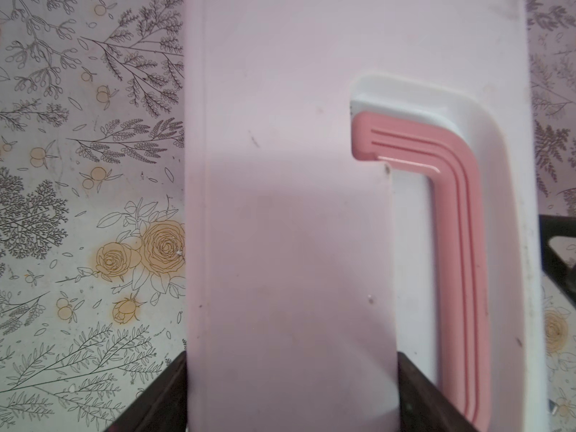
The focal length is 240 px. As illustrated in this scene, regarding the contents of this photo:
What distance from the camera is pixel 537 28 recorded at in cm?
24.9

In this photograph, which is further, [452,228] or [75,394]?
[75,394]

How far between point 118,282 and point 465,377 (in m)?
0.24

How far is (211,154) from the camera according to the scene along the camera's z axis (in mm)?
80

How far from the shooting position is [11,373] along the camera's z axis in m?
0.19

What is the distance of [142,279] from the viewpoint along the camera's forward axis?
0.20m

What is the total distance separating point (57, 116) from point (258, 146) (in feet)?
0.74

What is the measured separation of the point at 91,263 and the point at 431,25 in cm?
26.0

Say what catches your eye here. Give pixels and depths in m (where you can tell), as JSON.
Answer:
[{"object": "pink-tinted tool kit", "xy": [295, 224]}, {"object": "lid", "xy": [287, 187], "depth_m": 0.083}]

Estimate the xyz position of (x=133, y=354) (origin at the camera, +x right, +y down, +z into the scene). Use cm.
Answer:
(-12.6, 10.6, 19.5)

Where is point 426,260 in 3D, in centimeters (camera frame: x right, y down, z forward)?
(5.9, 1.8, 10.1)

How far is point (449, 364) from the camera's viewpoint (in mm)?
98

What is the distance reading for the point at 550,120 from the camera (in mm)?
243

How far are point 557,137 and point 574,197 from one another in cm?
5.9

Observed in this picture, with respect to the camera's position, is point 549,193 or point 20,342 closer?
point 20,342

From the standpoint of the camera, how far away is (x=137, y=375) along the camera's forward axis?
0.638ft

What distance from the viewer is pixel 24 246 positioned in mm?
196

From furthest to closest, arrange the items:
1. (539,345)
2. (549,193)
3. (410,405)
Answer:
(549,193), (539,345), (410,405)
